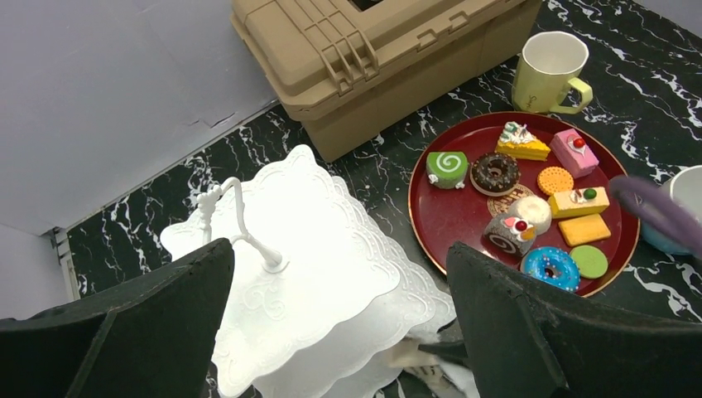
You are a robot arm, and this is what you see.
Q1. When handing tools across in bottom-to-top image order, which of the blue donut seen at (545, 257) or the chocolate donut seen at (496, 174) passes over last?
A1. the chocolate donut

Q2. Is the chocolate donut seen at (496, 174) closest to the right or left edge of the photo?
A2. right

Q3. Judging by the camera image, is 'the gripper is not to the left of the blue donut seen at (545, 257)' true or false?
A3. false

